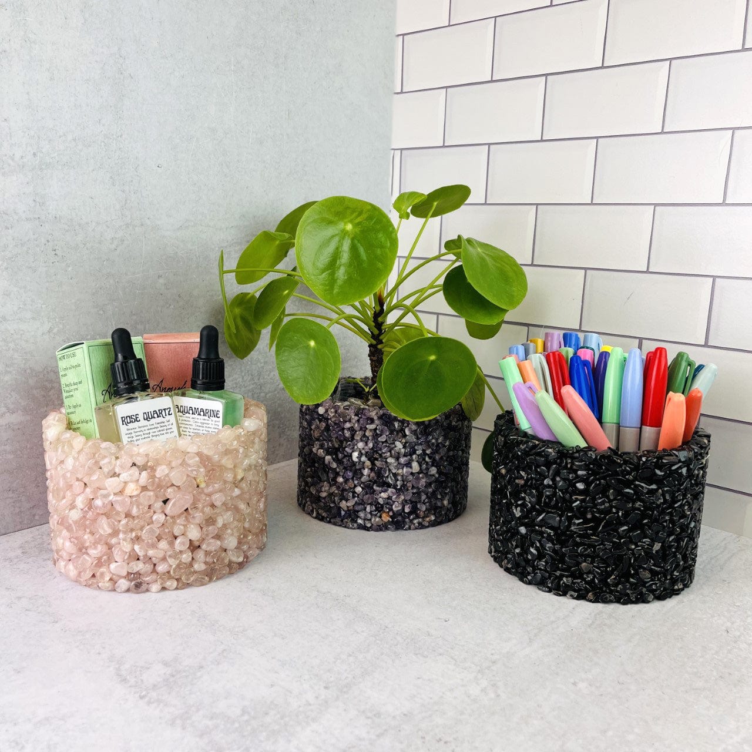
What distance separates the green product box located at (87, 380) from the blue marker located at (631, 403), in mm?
Approx. 360 mm.
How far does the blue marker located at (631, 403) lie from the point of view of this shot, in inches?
Approx. 27.6 in.
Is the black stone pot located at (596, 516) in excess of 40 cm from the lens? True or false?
True.
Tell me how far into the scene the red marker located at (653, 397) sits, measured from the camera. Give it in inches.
Approx. 27.7 in.
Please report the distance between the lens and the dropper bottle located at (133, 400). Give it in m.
Approx. 0.701 m.
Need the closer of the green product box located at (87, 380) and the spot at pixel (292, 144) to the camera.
The green product box located at (87, 380).
